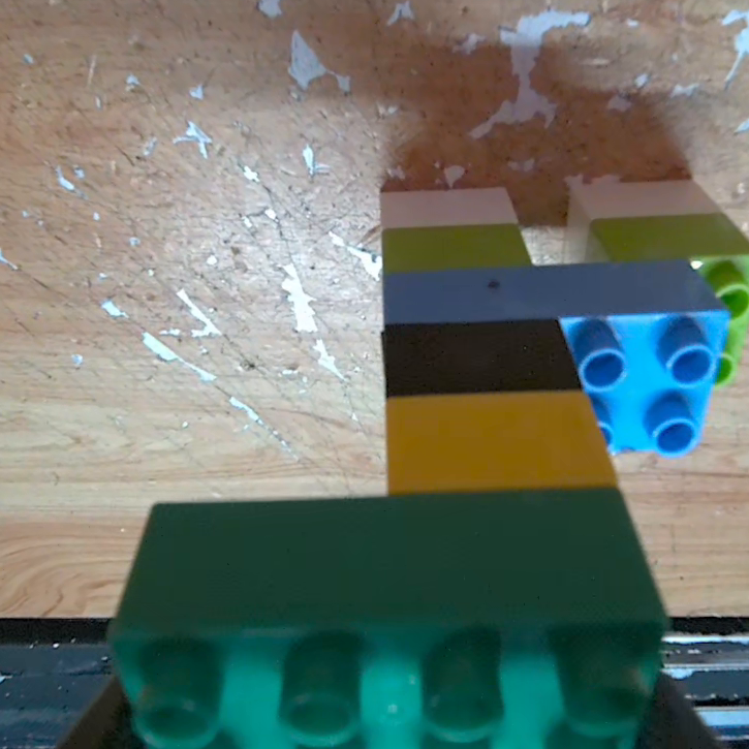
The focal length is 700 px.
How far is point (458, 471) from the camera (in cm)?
9.4
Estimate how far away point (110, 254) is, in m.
0.182
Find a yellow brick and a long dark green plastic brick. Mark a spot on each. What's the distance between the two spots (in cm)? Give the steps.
Yellow brick: at (465, 443), depth: about 9.8 cm
Long dark green plastic brick: at (347, 646), depth: about 7.7 cm
Difference in the image plane: about 2.3 cm
Depth difference = 9.8 - 7.7 = 2.1 cm
Distance = sqrt(difference in the image plane^2 + depth difference^2) = sqrt(2.3^2 + 2.1^2) = 3.1 cm
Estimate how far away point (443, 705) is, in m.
0.077
